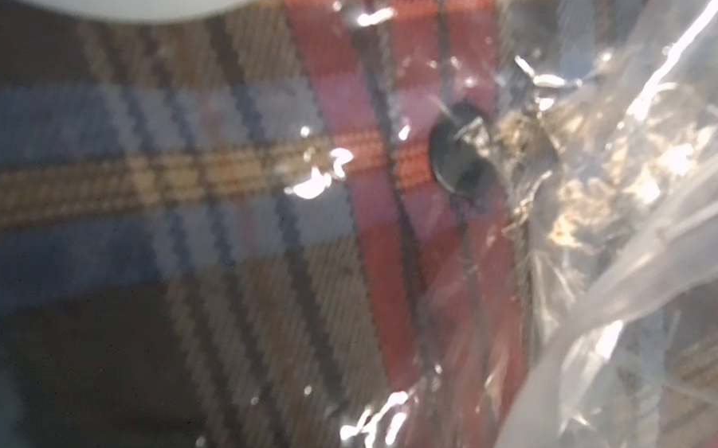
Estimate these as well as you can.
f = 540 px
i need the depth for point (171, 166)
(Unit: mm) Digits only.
63
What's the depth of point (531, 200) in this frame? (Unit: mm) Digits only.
83
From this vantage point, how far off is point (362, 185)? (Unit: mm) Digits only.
71
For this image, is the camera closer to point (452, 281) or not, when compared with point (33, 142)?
Nope
